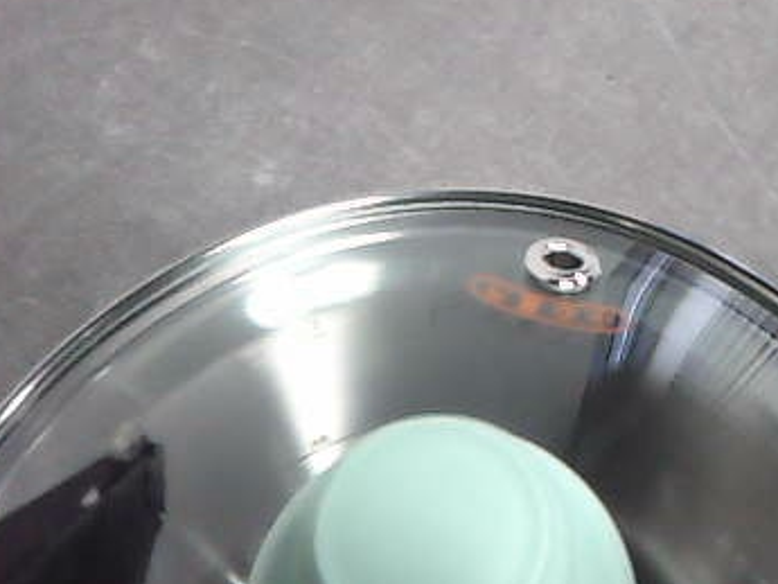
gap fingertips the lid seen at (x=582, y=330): 5.4 cm.
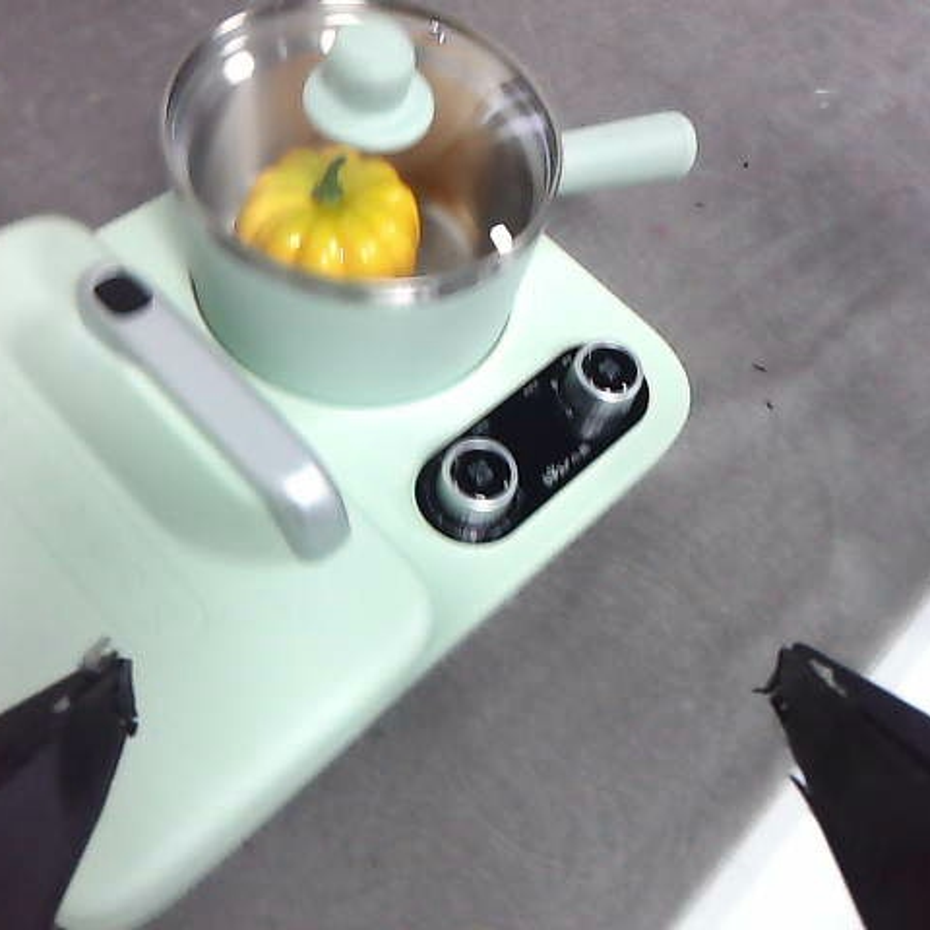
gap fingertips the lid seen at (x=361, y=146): 25.7 cm.
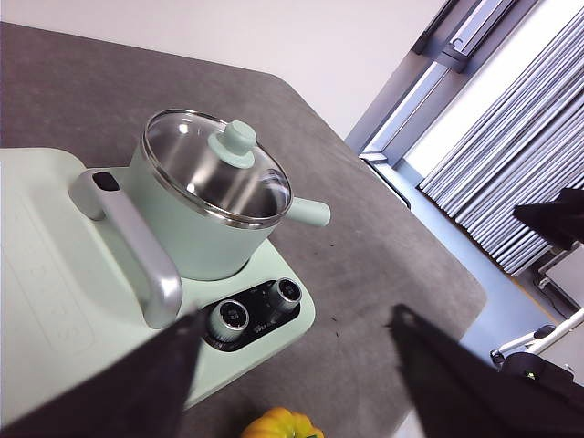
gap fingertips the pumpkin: 26.4 cm.
